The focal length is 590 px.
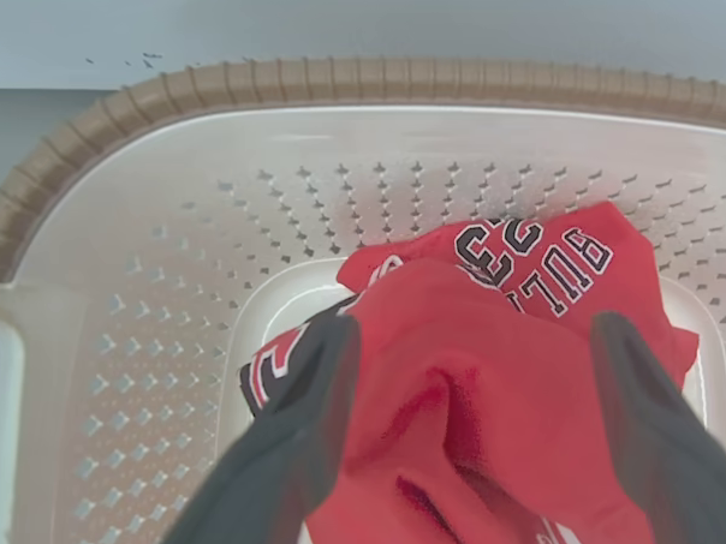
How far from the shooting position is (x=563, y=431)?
0.585ft

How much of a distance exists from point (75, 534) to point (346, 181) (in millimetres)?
138

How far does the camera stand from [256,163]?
0.20 m

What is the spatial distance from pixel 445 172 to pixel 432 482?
0.11 meters

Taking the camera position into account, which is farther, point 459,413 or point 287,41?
point 287,41

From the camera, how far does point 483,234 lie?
9.74 inches

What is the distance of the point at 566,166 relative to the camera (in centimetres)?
19.9

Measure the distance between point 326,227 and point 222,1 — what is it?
92 millimetres

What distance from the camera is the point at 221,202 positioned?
21.7 centimetres

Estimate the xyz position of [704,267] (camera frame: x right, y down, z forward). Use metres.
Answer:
(0.154, -0.003, 0.247)

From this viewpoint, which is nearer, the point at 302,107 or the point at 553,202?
the point at 302,107

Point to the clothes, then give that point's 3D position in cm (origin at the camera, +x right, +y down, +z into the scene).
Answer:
[468,444], at (3.3, 5.5, 18.5)

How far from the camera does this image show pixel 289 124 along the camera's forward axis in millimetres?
182

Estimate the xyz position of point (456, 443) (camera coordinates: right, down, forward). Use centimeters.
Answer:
(2.9, 5.5, 18.7)

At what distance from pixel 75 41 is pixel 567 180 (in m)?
0.21

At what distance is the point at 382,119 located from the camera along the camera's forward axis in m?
0.18

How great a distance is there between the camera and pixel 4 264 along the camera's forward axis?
0.530 feet
